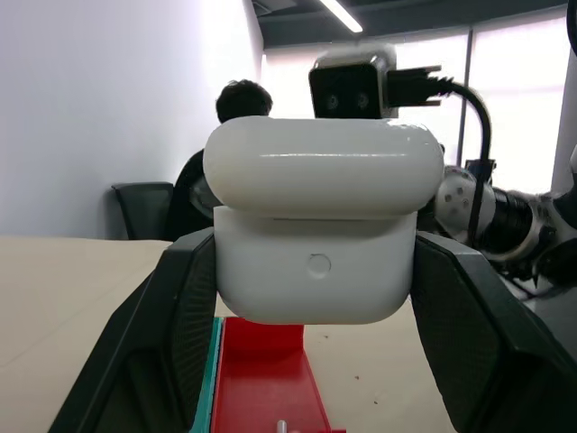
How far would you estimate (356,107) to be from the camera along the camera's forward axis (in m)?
0.201

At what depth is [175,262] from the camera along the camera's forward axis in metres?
0.074

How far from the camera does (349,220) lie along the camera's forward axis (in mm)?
84

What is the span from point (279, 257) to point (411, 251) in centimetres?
3.2

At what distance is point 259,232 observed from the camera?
8.5 centimetres

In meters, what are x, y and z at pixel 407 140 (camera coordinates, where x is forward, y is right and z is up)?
(0.076, 0.026, 0.017)

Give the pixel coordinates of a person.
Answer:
(239, 103)

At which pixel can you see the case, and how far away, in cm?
[317,230], 8.5 cm

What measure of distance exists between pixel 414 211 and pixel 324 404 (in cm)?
25.0

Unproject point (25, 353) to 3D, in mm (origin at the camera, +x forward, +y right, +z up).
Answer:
(336, -253, -131)

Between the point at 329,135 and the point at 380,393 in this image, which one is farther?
the point at 380,393

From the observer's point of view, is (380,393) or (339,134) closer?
(339,134)

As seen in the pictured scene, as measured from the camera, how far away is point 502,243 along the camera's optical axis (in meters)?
0.290

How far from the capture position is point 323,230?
0.278 feet

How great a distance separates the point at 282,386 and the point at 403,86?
24.7 cm

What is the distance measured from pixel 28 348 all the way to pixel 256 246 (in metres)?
0.378

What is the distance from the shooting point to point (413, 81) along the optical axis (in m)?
0.189

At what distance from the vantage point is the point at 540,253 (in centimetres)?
28.5
